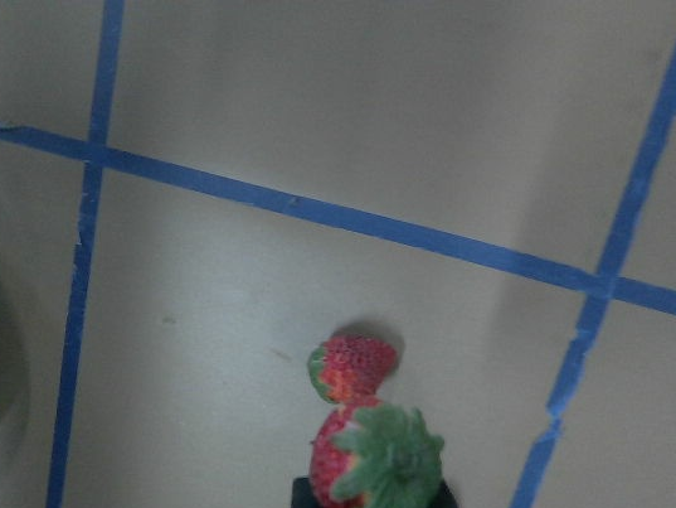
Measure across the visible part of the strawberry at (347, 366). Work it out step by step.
Real size: about 4.0 cm
Edges: (312, 377), (396, 352)
Size in the image = sqrt((396 - 312)^2 + (377 - 352)^2) = 88 px
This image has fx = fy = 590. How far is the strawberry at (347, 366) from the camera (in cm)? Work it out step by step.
Depth = focal length * real size / size in the image = 590 * 4.0 / 88 = 26.8 cm
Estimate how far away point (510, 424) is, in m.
0.268
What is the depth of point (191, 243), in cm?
27.8
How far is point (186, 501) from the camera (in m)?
0.312
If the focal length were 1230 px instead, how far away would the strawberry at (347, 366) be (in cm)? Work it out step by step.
Depth = focal length * real size / size in the image = 1230 * 4.0 / 88 = 55.9 cm
